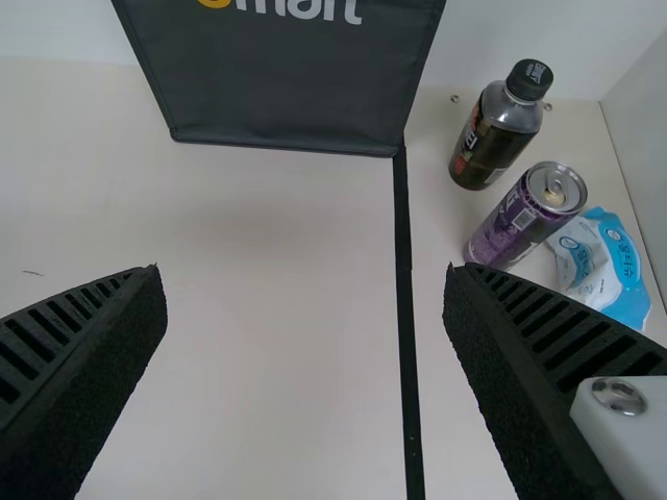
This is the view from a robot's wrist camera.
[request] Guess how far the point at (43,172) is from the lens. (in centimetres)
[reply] 49.4 centimetres
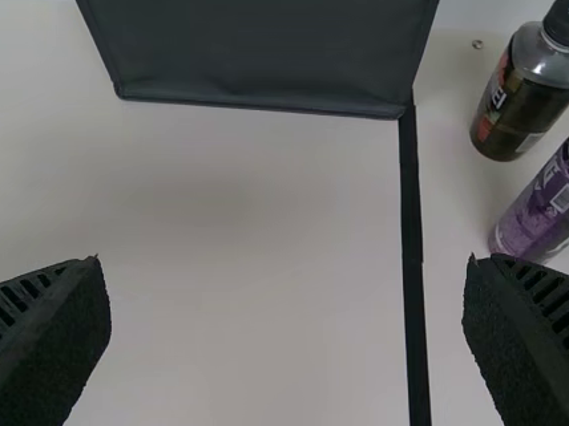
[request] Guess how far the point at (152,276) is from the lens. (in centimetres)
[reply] 45.9 centimetres
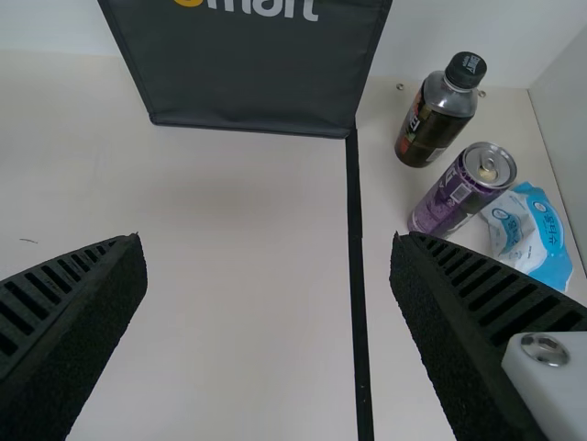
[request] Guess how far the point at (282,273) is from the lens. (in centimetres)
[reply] 44.7 centimetres
